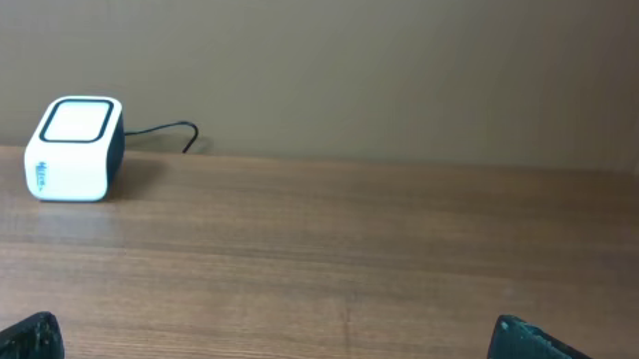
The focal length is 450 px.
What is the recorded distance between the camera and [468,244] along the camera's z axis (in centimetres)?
47.6

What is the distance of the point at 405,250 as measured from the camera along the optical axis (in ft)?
1.498

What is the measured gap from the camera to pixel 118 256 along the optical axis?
0.398 meters

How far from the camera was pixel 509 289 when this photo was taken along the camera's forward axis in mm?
415

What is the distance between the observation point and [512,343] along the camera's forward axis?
91 mm

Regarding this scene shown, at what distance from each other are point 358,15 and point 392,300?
1.173 ft

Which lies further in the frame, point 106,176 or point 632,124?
point 632,124

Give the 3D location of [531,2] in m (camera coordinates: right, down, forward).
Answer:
(0.261, -0.220, 0.572)

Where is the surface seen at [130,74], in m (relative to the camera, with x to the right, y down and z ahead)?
(-0.255, -0.142, 0.576)

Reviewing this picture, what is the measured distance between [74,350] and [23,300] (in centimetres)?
7.7

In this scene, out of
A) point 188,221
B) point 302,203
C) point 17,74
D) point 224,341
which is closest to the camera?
point 224,341

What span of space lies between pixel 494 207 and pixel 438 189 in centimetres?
6.9

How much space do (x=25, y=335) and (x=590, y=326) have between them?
41.9cm

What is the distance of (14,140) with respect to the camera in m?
0.603

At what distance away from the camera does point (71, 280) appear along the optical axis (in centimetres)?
36.3

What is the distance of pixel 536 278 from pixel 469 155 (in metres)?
0.261

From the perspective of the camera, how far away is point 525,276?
1.434ft

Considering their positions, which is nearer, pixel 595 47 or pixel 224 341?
pixel 224 341

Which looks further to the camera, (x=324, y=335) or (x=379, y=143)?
(x=379, y=143)

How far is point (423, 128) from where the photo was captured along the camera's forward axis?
2.094 feet

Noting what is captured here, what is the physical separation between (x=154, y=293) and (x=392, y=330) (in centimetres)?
19.6

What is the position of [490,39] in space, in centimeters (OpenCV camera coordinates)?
(21.7, -18.1, 58.9)

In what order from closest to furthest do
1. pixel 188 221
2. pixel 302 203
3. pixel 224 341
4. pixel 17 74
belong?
pixel 224 341, pixel 188 221, pixel 302 203, pixel 17 74
